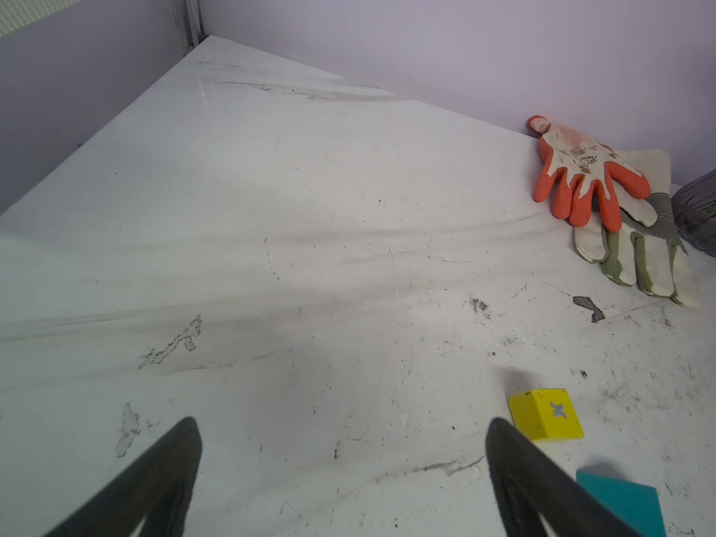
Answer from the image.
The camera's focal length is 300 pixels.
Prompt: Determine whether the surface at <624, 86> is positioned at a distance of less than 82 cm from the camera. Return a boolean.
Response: true

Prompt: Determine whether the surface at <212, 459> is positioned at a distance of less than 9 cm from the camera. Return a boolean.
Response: false

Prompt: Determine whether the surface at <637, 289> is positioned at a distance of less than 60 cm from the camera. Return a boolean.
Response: true

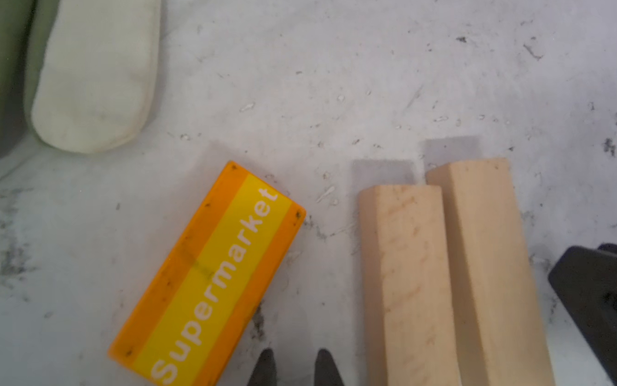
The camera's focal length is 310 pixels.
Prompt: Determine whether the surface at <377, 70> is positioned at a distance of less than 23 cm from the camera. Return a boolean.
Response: true

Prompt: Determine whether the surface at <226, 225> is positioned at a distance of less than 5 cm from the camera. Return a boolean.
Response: false

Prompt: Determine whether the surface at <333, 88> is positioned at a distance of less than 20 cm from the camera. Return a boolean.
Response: true

